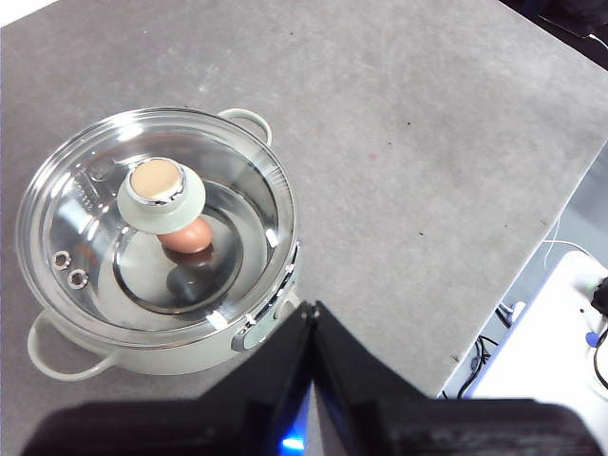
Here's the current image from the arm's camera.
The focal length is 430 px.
[INFO] d(the egg @ <190, 236>, the spot at pixel <377, 120>) (metres): 0.361
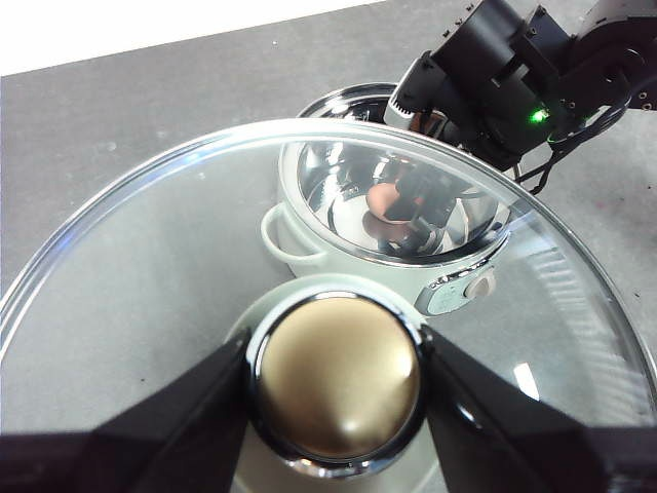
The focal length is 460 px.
[INFO] d(the pot @ <309, 252>, the spot at pixel <436, 263>) (metres): 0.111
